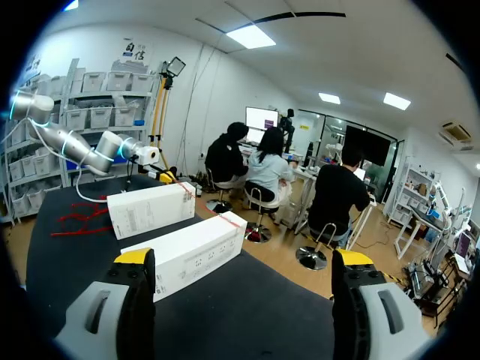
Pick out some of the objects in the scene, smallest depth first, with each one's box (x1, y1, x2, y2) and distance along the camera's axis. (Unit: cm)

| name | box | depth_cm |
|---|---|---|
| white cardboard box | [121, 212, 247, 302] | 24.0 |
| white cardboard box | [107, 182, 195, 240] | 34.0 |
| black television | [344, 126, 391, 166] | 135.6 |
| black stool | [244, 182, 279, 243] | 138.5 |
| black stool | [296, 223, 337, 271] | 142.9 |
| computer monitor | [354, 168, 366, 182] | 159.3 |
| white desk | [293, 168, 316, 235] | 166.5 |
| black stool | [206, 168, 233, 214] | 218.5 |
| computer monitor | [246, 107, 278, 130] | 243.6 |
| computer monitor | [246, 128, 265, 144] | 261.1 |

